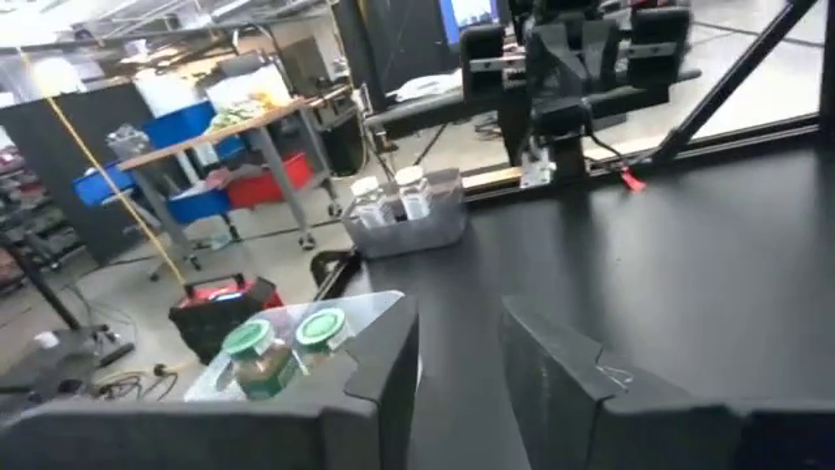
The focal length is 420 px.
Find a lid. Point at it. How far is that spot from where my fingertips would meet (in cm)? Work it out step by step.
Where the fingertips would meet: at (460, 312), depth ≈ 11.0 cm
Lid: at (322, 324), depth ≈ 36.1 cm
Forward = object depth - fingertip depth = 36.1 - 11.0 = 25.1 cm
Right of the fingertips ≈ -9.4 cm
Down from the fingertips ≈ 5.4 cm
Distance = sqrt(forward^2 + right^2 + down^2) = sqrt(25.1^2 + (-9.4)^2 + 5.4^2) = 27.3 cm
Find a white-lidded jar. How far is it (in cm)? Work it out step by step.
Location: (372, 209)
Edges: (354, 210), (384, 198)
Span in pixels = sqrt((384 - 354)^2 + (210 - 198)^2) = 32 px
Real span ≈ 5.6 cm
Depth = focal length * real span / span in pixels = 420 * 5.6 / 32 = 73.5 cm
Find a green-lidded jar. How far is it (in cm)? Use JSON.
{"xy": [258, 353], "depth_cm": 37.3}
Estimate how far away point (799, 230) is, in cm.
44.1
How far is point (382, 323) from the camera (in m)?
0.086
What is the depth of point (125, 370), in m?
2.496
